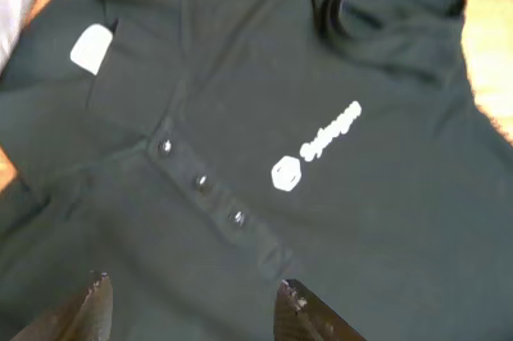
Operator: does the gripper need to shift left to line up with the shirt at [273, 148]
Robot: No.
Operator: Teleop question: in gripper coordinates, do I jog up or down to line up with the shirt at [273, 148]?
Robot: Down.
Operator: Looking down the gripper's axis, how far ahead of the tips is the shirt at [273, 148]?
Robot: 0.212m.
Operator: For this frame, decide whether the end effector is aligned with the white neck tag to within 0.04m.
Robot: No.
